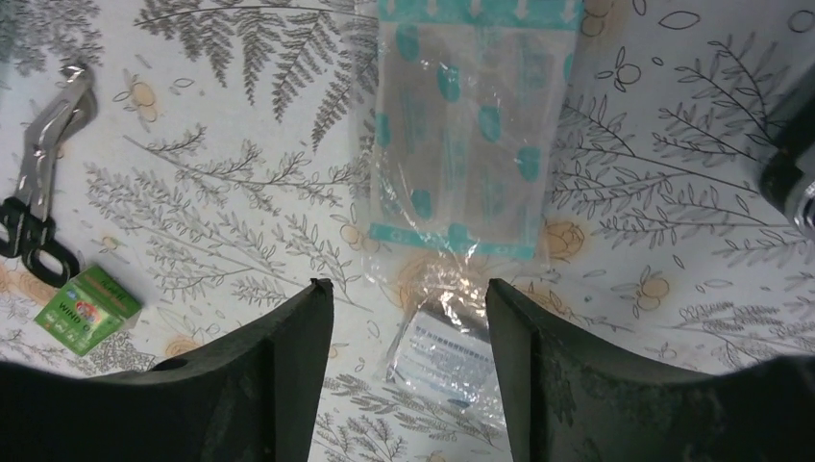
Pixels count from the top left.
**Question:** In the camera view, is neither 'the gripper is left of the scissors' nor 'the scissors is right of the gripper' false?
**Answer:** No

**Question:** Suppose a check flags an error unless the green packet at (91, 307) sits right of the gripper from the camera's view. Would the check pass?
**Answer:** No

**Question:** From the camera's view, which side of the gripper, right or left, is opposite the side the scissors is on?
**Answer:** Right

